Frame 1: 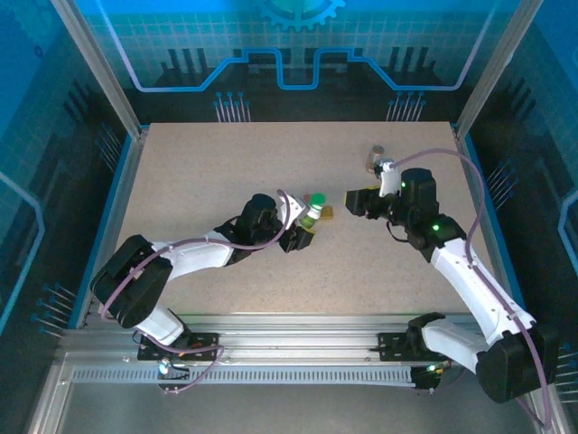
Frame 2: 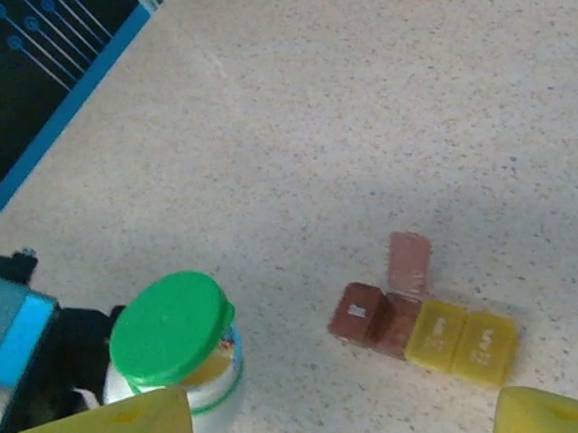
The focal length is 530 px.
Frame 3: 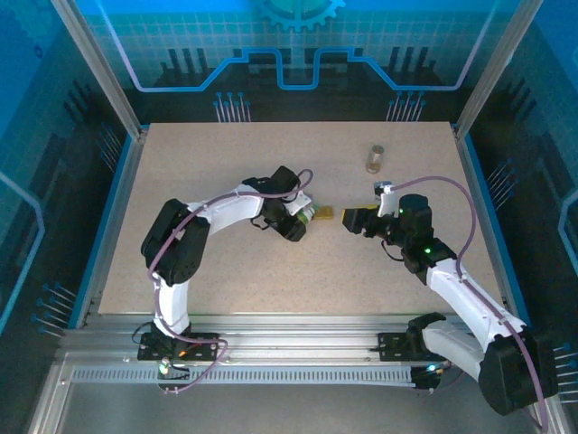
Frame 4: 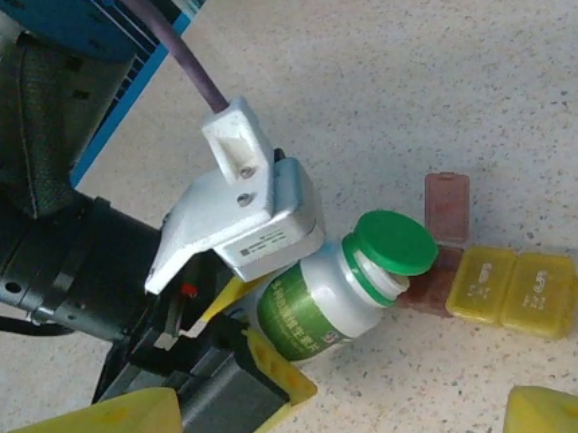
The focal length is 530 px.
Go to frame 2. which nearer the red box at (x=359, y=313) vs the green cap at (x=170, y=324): the green cap
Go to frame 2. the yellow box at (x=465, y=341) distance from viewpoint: 11.7 inches
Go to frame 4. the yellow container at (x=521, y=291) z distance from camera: 9.8 inches
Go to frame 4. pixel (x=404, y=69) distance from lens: 17.3 inches
